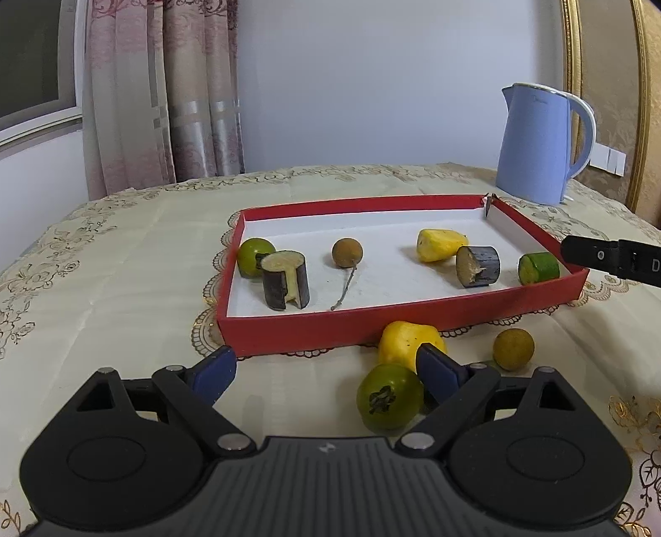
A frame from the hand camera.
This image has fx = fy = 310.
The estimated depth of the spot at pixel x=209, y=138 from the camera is 87 cm.
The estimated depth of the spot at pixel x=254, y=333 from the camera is 18 cm.
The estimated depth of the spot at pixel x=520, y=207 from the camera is 46 cm.
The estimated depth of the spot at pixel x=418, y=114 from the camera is 103 cm.
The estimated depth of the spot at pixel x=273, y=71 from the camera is 107 cm.
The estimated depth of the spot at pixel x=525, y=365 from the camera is 18 cm.
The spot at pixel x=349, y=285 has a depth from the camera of 26 cm.
